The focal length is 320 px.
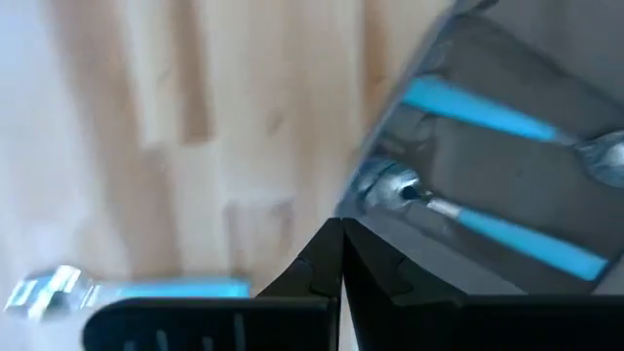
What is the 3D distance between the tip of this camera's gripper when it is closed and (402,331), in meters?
0.056

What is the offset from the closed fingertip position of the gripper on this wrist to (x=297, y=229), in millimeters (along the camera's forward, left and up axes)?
(87, 20, -13)

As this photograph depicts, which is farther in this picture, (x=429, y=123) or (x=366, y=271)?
(x=429, y=123)

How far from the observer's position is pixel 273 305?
3.4 cm

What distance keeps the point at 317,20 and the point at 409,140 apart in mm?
84

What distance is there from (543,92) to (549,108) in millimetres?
10

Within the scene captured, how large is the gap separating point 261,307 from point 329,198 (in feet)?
0.519

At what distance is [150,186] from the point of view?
0.193 metres

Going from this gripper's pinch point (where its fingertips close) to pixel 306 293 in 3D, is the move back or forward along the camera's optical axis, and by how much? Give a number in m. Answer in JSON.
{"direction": "back", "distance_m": 0.051}

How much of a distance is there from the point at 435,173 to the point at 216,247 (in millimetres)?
142

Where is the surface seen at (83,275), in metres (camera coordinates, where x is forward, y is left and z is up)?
(0.206, 0.152, -0.064)

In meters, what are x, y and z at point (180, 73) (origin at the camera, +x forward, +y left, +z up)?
(0.178, 0.076, 0.060)

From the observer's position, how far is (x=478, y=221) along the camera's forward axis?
19.1cm

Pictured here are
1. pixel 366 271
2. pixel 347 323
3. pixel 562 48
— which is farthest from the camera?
pixel 347 323

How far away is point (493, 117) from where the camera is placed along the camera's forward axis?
7.02 inches

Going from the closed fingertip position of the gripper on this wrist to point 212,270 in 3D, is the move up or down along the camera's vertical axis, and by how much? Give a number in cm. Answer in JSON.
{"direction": "down", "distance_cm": 4.0}

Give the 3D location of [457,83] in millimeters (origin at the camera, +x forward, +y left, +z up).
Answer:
(175, -80, 53)

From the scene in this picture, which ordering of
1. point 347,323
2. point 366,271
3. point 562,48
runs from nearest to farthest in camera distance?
1. point 366,271
2. point 562,48
3. point 347,323

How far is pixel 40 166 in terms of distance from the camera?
19.2 centimetres

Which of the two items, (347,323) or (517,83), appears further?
(347,323)

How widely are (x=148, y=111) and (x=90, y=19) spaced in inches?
2.25

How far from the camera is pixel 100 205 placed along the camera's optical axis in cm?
19.6

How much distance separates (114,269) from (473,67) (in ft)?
0.827

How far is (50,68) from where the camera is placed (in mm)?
180

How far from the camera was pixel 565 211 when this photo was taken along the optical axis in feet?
0.614

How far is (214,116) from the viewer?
18.3 cm
